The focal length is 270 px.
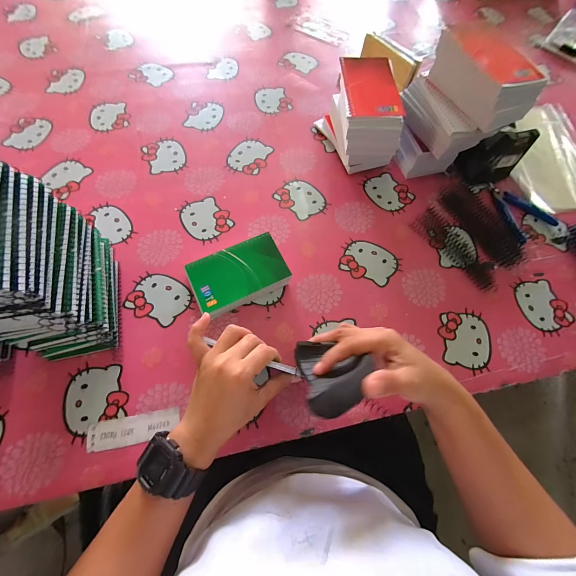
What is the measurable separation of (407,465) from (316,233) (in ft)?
1.271

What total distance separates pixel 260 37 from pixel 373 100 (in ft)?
1.483

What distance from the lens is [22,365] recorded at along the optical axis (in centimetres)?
34.8

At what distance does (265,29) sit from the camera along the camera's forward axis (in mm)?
659

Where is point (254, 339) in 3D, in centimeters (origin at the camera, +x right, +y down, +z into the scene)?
(-3.6, 5.5, 29.3)

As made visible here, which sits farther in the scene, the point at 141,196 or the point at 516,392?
the point at 516,392

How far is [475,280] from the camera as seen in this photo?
425 millimetres

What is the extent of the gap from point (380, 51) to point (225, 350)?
0.628 meters

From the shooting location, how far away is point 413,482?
40.8cm

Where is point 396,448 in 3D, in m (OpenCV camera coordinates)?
(0.170, 0.250, 0.426)

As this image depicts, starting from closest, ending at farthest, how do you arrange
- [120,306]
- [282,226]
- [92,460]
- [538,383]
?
[92,460]
[120,306]
[282,226]
[538,383]

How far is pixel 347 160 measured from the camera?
0.467 meters

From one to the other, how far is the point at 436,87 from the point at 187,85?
1.570 feet

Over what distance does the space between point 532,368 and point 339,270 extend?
0.299m

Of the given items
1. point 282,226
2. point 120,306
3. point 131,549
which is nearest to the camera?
point 131,549

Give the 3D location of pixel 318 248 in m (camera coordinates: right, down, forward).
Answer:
(0.049, -0.064, 0.438)

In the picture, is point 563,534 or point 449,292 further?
point 449,292

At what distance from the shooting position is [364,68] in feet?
1.408

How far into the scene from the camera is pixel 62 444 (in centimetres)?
32.4

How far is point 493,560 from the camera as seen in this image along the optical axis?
250mm

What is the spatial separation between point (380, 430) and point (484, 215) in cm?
39.9

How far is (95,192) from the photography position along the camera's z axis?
0.458 m
